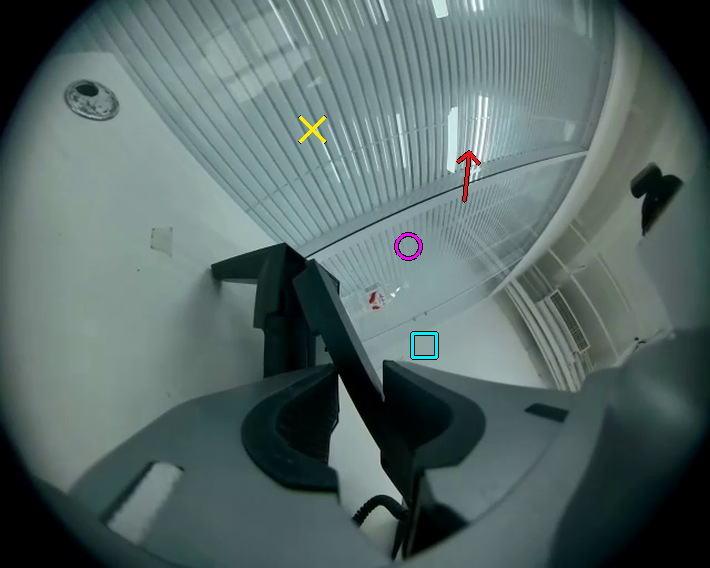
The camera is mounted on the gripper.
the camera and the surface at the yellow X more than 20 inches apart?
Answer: no
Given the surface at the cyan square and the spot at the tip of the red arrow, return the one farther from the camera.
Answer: The more distant is the surface at the cyan square.
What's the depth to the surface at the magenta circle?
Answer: That's 21.7 inches.
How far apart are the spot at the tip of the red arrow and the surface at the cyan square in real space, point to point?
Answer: Around 88.5 inches, point to point.
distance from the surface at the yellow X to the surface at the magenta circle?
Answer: ~17.4 inches
